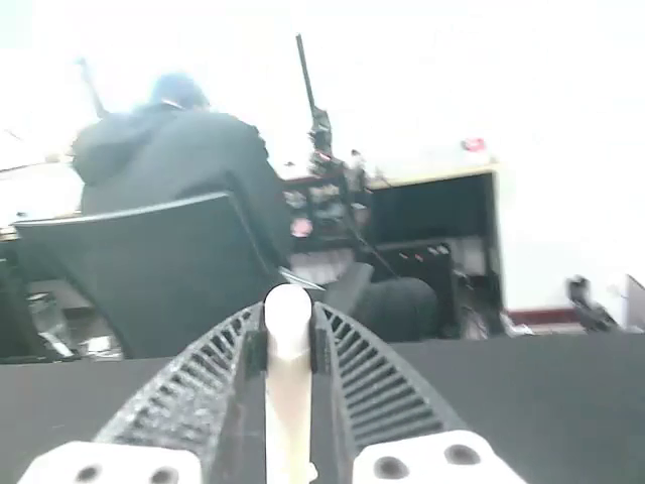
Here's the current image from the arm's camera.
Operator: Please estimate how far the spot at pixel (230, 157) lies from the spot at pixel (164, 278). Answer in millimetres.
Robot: 219 mm
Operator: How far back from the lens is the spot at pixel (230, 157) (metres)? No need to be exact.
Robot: 0.73 m
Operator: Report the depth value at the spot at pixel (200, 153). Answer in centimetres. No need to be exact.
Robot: 73 cm
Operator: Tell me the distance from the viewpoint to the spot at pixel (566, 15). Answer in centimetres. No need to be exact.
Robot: 137 cm
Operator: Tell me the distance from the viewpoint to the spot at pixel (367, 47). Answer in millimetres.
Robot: 1580 mm
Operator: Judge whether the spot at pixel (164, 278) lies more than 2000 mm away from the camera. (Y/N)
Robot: N
